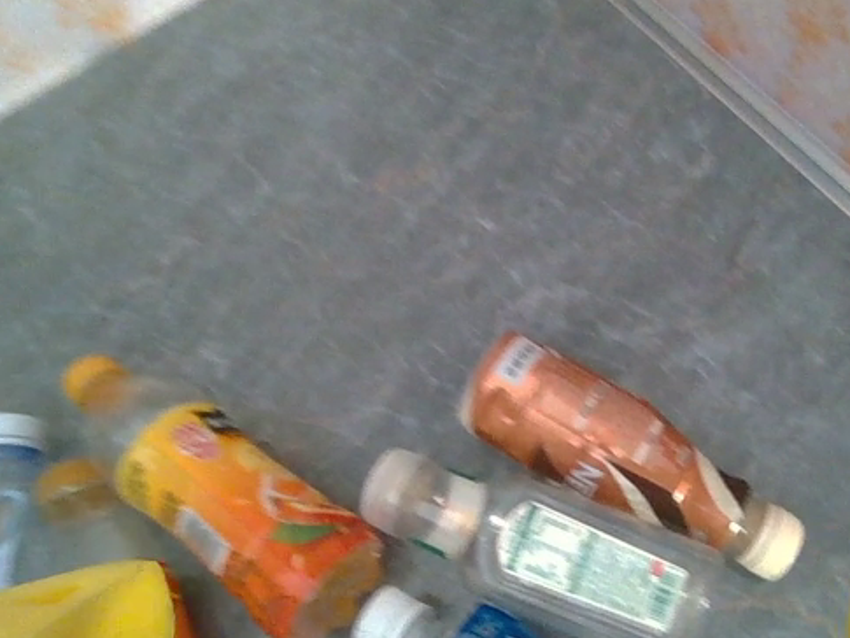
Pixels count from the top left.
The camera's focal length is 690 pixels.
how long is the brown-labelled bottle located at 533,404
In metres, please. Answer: 0.165 meters
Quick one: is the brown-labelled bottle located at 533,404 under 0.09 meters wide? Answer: Yes
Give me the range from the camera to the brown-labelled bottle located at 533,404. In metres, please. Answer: 0.310 meters
